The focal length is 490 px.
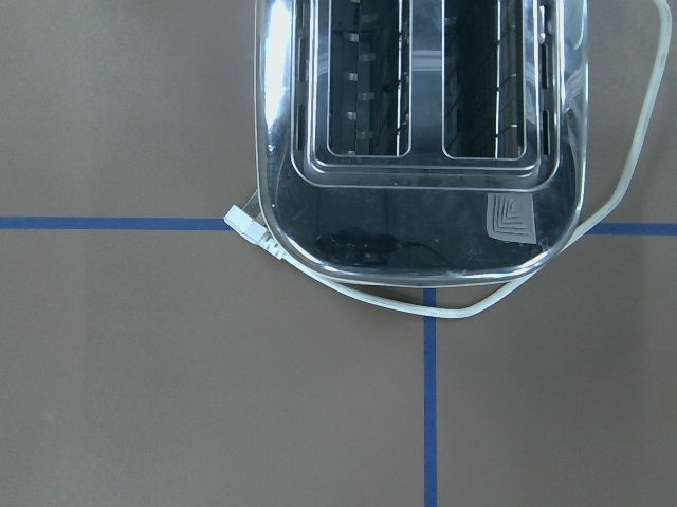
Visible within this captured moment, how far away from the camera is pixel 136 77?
1.348ft

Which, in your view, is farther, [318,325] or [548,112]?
[318,325]

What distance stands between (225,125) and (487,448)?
0.340 meters

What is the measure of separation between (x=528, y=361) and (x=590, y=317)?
63 mm

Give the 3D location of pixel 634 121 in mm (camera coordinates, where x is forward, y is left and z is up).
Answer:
(413, -249, 113)

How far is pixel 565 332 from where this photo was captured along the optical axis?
40.2 cm

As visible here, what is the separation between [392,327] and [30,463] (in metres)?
0.311

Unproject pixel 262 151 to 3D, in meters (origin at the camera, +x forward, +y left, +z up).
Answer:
(0.226, 0.035, 0.048)

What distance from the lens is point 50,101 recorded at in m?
0.409

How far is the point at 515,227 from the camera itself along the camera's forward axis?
22.3 cm

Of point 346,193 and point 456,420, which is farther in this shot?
point 456,420

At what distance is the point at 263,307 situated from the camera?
0.401 metres

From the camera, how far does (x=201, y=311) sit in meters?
0.400

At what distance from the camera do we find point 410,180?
0.223 m

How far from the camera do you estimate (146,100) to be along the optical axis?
0.410 m

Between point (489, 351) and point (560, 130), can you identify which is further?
point (489, 351)

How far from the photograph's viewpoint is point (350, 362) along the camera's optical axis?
398 millimetres

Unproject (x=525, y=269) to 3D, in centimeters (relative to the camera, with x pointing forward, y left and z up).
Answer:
(22.4, -8.5, -0.7)

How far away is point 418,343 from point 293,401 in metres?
0.111

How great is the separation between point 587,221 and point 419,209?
238mm

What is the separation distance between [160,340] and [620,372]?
376 mm
